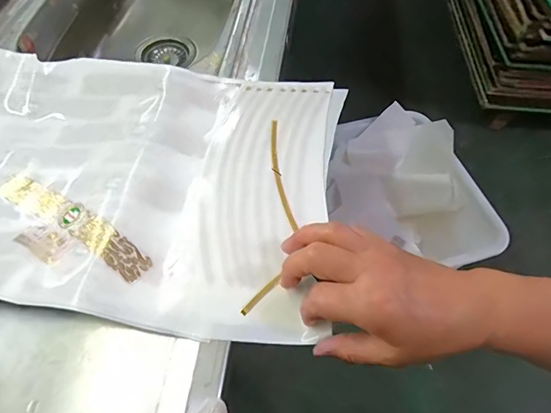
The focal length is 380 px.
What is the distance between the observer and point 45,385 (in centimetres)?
27.9

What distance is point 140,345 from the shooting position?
293mm

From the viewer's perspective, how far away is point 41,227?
0.34 metres

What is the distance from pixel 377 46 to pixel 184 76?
4.599 feet

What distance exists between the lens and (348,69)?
1.16m

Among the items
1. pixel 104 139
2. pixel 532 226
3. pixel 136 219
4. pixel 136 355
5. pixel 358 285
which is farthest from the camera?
pixel 532 226

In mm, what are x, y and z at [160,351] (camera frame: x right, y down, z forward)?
(-88, 112, 291)

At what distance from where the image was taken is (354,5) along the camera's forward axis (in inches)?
66.11

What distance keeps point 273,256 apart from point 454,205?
736 millimetres

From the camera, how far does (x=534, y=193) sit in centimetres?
119.1

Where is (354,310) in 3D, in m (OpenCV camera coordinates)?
(0.051, 0.067, 0.245)

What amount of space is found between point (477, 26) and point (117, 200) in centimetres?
154.4

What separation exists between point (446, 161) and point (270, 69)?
0.63 m

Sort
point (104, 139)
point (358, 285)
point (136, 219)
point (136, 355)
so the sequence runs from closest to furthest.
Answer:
point (358, 285), point (136, 355), point (136, 219), point (104, 139)

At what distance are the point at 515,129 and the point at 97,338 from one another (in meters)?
1.56

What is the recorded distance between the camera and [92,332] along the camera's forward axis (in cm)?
29.6

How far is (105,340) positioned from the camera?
293mm

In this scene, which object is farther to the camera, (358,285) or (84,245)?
(84,245)

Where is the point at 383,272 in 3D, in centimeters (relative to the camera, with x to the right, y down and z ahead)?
(7.2, 4.4, 25.3)

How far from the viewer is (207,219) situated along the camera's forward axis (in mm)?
333

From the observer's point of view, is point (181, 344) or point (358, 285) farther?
point (181, 344)

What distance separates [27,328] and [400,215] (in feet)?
2.84

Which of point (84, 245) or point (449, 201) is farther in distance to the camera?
point (449, 201)
